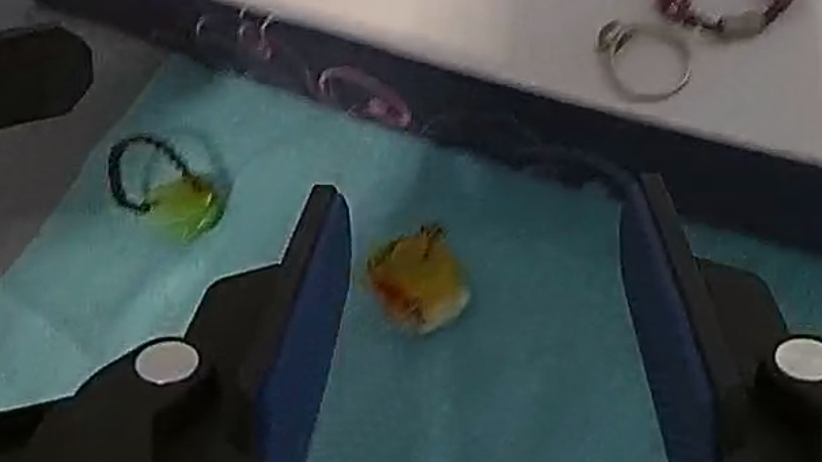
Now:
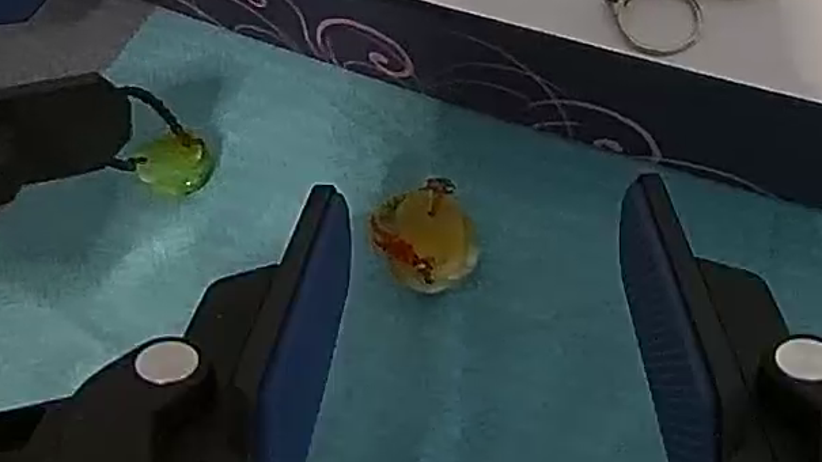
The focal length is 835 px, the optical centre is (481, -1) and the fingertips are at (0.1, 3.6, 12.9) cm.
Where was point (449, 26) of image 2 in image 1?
[445, 75]
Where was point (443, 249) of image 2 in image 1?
[434, 291]
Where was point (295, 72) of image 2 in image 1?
[299, 117]
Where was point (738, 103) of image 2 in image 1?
[712, 156]
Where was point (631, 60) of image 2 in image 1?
[619, 110]
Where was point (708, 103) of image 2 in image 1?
[693, 150]
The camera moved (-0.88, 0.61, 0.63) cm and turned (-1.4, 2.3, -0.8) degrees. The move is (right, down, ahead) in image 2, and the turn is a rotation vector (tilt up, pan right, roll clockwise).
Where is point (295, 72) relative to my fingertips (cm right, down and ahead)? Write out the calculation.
In image 1: (299, 117)
Lens distortion: small
Corrected for the turn = (299, 117) rotated by (1.4, -2.3, 0.8) degrees = (263, 94)
Shift in x = 263 - 295 = -32 px
Pixels from centre = 263 - 481 = -218 px
Depth = (focal length · move right - pixels from centre · move ahead) / shift = (835 · (-0.88) - (-218) · 0.63) / (-32) = (-734.8 - (-137.34)) / (-32) = -597.46 / (-32) = 18.7 cm
Right of the camera = (x - centre x) · depth / focal length = (295 - 481) · 18.7 / 835 = -4.2 cm
Down from the camera = (y - centre y) · depth / focal length = (72 - (-1)) · 18.7 / 835 = 1.6 cm
Offset = (right, down, depth) - fingertips = (-4.2, 1.6, 18.7) - (0.1, 3.6, 12.9) = (-4.3, -2.0, 5.8) cm
Between the fingers? no
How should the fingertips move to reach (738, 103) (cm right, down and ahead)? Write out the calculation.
In image 1: (712, 156)
Lens distortion: small
Corrected for the turn = (712, 156) rotated by (1.4, -2.3, 0.8) degrees = (673, 136)
Shift in x = 673 - 738 = -65 px
Pixels from centre = 673 - 481 = 192 px
Depth = (focal length · move right - pixels from centre · move ahead) / shift = (835 · (-0.88) - 192 · 0.63) / (-65) = (-734.8 - 120.96) / (-65) = -855.76 / (-65) = 13.2 cm
Right of the camera = (x - centre x) · depth / focal length = (738 - 481) · 13.2 / 835 = 4.1 cm
Down from the camera = (y - centre y) · depth / focal length = (103 - (-1)) · 13.2 / 835 = 1.6 cm
Offset = (right, down, depth) - fingertips = (4.1, 1.6, 13.2) - (0.1, 3.6, 12.9) = (4.0, -2.0, 0.3) cm
Between the fingers? no
